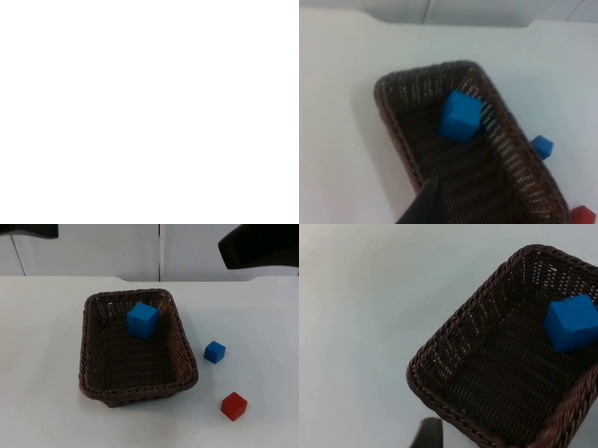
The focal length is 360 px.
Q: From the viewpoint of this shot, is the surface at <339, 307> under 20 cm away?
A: no
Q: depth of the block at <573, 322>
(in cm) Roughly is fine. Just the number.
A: 46
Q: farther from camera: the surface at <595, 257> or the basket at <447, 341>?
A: surface at <595, 257>
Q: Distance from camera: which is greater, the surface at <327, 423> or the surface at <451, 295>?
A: surface at <451, 295>
